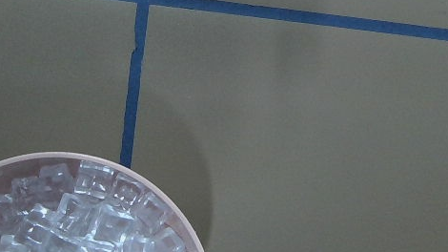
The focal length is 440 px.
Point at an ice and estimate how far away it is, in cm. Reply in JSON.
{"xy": [95, 178], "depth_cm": 31.1}
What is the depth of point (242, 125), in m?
0.378
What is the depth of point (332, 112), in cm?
38.3
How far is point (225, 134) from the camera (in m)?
0.377
